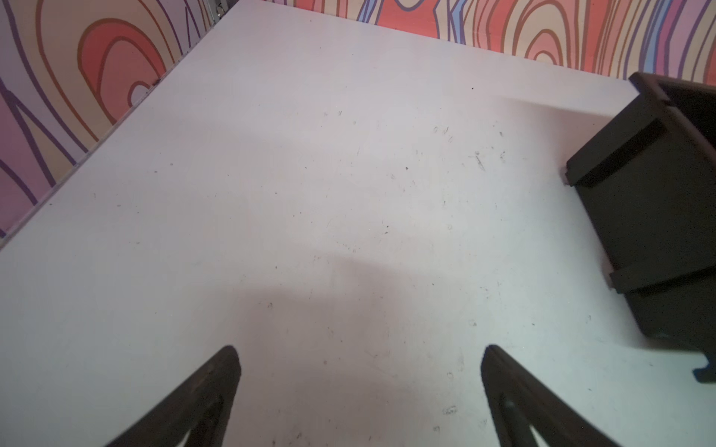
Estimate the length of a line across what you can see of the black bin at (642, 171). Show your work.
True size ≈ 16.9 cm
Edge pixels: (640, 73), (640, 330)
Size in pixels = 330 - 73 = 257 px
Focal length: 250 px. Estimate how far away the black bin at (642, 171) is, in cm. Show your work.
Distance from the camera = focal length * true size / size in pixels = 250 * 16.9 / 257 = 16.4 cm
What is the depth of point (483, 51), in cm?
33.9
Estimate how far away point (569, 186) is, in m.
0.228
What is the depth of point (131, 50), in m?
0.263
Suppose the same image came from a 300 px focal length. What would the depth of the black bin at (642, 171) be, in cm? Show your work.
Distance from the camera = focal length * true size / size in pixels = 300 * 16.9 / 257 = 19.7 cm
